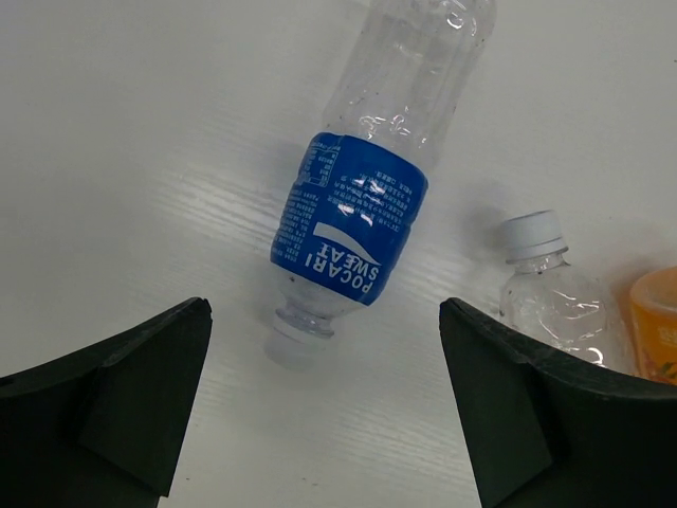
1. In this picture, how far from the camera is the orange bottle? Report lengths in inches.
9.0
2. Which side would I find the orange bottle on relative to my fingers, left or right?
right
